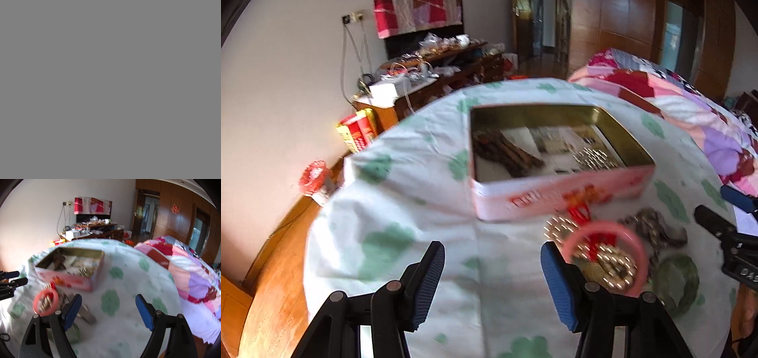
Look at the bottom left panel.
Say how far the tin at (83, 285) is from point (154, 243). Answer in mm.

856

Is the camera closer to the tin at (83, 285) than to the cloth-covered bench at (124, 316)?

no

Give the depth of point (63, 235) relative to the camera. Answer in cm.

123.0

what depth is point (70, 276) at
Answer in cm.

17.2

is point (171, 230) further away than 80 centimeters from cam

yes

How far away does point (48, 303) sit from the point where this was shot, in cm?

13.7

